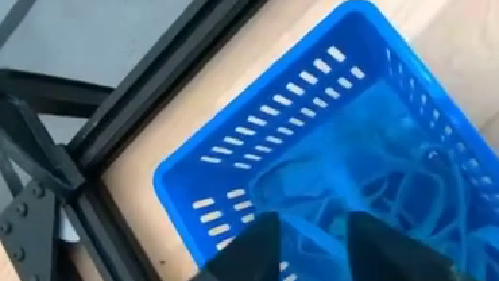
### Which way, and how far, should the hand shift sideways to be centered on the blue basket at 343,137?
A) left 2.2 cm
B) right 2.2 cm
B

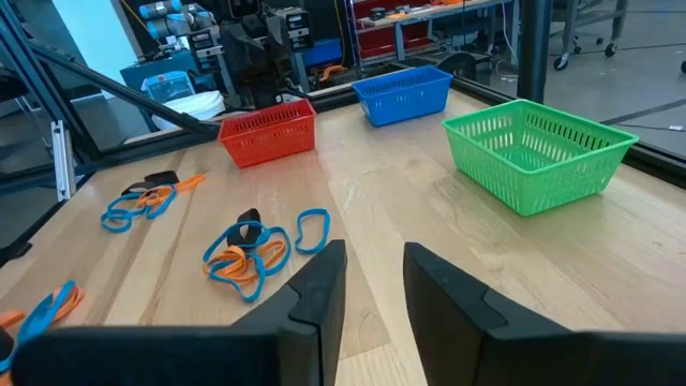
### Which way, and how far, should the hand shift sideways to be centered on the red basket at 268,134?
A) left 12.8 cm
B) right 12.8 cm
A

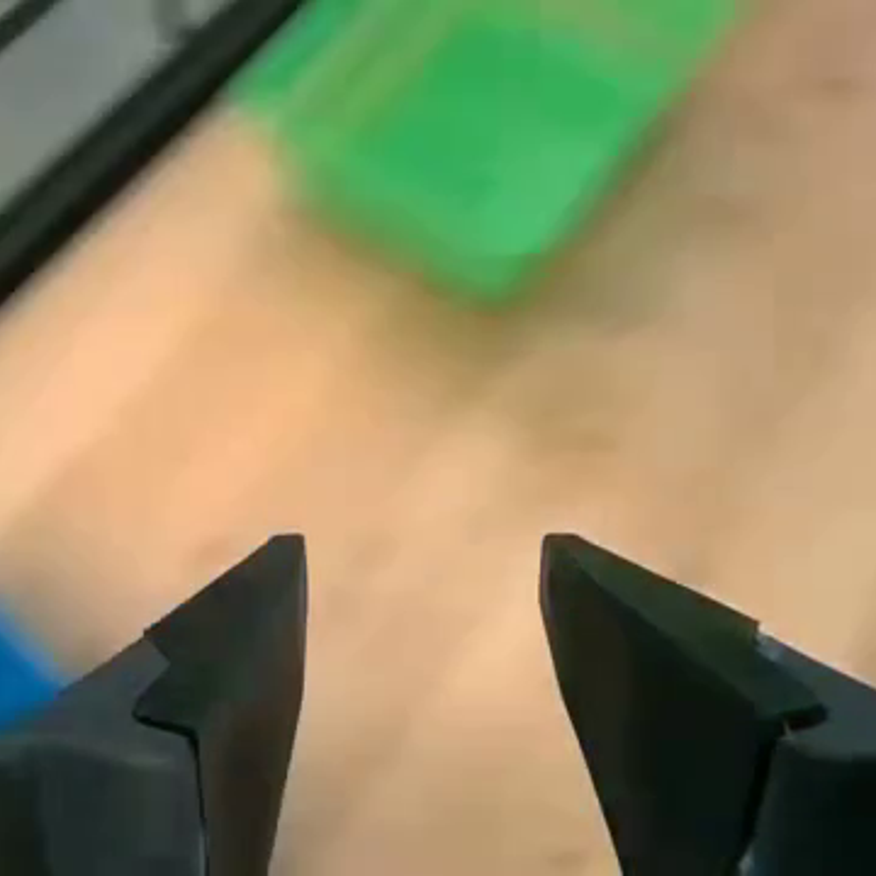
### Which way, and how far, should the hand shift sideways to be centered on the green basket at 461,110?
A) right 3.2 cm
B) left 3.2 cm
A

